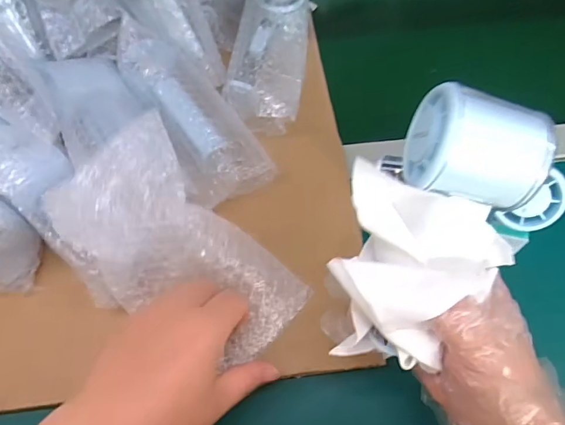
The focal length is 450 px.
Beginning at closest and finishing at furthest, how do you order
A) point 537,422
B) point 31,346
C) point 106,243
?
point 537,422
point 106,243
point 31,346

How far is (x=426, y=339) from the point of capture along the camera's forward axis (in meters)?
0.248

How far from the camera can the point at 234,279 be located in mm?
353

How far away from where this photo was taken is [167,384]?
0.267 meters

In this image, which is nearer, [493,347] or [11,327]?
[493,347]

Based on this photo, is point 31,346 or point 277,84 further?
point 277,84

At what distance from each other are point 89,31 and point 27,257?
21.7 centimetres

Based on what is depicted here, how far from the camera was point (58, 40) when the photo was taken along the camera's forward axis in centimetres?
43.5

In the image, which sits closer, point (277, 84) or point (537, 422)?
point (537, 422)

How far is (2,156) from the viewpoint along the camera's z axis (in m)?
0.361

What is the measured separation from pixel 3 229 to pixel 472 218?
32.9cm

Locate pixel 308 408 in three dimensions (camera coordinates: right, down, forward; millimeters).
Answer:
(22, 164, 380)

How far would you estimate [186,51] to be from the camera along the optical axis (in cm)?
45.1

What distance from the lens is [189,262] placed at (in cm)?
34.3

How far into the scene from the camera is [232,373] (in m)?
0.301

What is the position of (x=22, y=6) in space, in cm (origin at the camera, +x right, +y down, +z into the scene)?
(-23.9, -18.9, 41.8)

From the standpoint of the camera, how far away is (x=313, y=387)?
38.0 centimetres

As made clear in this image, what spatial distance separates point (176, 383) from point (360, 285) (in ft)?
0.415

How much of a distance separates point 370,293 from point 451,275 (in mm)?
47

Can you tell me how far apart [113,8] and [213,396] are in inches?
14.32

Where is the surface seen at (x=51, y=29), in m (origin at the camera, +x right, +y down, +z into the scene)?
(-0.221, -0.175, 0.435)

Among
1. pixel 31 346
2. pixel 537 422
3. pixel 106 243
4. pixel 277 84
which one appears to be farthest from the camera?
pixel 277 84

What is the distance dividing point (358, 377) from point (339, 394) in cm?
2.2
